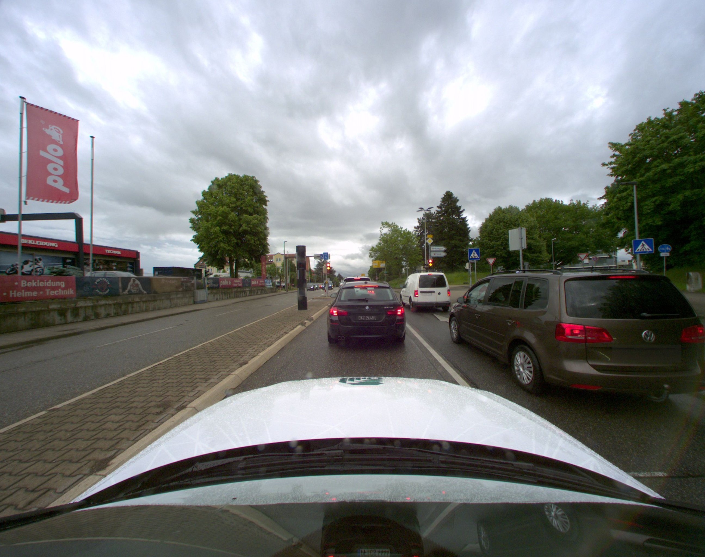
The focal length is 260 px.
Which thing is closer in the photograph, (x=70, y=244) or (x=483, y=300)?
(x=483, y=300)

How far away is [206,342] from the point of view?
6112 mm

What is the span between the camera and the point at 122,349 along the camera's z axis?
6374 mm

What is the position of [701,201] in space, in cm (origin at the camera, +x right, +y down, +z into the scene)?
(2556, -557, 1960)

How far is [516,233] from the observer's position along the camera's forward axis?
38050 millimetres

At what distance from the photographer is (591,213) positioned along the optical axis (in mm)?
59574

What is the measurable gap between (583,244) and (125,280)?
7656cm

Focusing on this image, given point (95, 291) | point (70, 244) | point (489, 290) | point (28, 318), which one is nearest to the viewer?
point (489, 290)

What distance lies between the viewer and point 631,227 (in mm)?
23327

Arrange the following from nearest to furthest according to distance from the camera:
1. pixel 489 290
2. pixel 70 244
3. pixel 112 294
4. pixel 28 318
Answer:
pixel 489 290
pixel 28 318
pixel 112 294
pixel 70 244

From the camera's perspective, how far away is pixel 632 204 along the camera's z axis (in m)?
20.9

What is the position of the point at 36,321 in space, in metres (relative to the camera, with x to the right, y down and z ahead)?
(-12.41, 1.70, 10.20)

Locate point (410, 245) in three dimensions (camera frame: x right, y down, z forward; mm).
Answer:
(11112, -6602, 55721)

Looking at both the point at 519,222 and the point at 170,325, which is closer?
the point at 170,325

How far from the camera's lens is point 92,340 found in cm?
799

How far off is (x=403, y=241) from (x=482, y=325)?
4791cm

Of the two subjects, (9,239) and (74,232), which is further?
(74,232)

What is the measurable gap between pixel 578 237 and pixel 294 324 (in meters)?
71.9

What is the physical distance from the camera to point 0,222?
27.9m

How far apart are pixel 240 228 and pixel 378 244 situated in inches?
1088

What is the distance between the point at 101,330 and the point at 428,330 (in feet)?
40.4

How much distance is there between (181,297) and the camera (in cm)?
1872

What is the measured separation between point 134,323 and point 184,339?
22.6 feet
